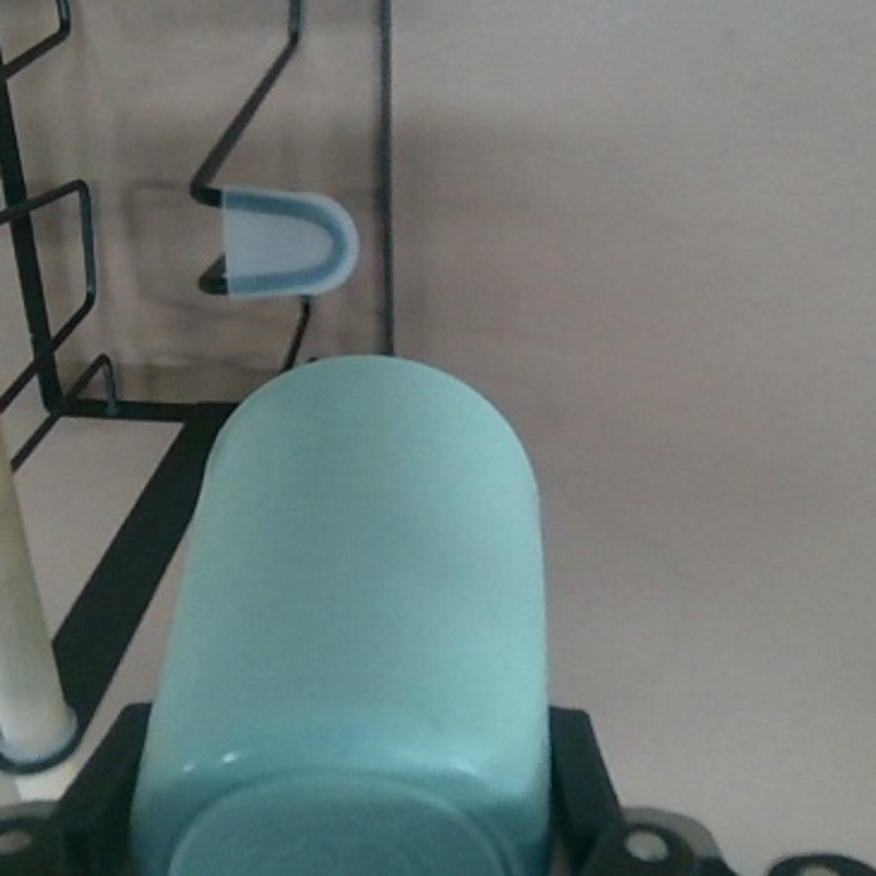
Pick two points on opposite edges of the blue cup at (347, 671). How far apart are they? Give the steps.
True size ≈ 5.4 cm
Edges: (164, 671), (546, 671)
Size in pixels = 546 - 164 = 382 px
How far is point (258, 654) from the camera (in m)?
0.120
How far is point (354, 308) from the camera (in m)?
0.332
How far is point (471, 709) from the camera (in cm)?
11.7
